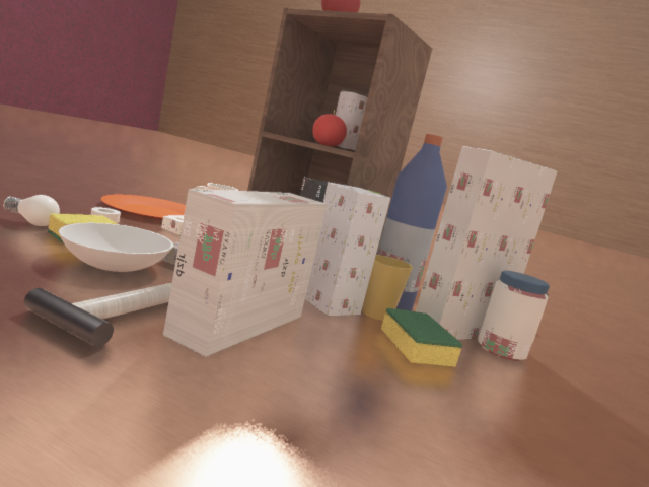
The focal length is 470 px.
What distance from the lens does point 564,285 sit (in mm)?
1515

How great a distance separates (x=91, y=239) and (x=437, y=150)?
59.2 cm

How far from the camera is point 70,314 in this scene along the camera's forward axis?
493 mm

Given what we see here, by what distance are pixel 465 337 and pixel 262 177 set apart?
1.745 ft

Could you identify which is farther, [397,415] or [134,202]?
[134,202]

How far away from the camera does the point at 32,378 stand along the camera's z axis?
0.411m

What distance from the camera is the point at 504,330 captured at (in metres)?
0.721

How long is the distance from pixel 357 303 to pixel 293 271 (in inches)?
6.64

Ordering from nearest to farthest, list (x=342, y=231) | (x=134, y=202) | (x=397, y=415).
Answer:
(x=397, y=415) → (x=342, y=231) → (x=134, y=202)

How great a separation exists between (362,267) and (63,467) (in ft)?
1.640

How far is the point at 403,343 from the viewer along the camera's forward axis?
2.157 ft

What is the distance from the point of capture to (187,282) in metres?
0.522

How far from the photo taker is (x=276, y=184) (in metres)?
1.068

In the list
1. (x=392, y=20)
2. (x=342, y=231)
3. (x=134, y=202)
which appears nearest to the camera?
(x=342, y=231)

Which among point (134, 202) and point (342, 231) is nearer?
point (342, 231)

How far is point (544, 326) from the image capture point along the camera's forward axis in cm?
97.3

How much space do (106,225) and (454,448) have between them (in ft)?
2.091

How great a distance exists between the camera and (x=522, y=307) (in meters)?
0.708

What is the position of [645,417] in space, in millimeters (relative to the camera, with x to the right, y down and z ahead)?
(431, 234, 636)

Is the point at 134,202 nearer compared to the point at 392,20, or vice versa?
the point at 392,20

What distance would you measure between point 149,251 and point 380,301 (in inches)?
15.46

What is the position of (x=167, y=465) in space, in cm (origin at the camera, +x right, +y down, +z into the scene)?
(-11.5, 16.3, 34.8)

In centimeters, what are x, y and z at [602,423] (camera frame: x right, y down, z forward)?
(34.5, 22.3, 58.7)
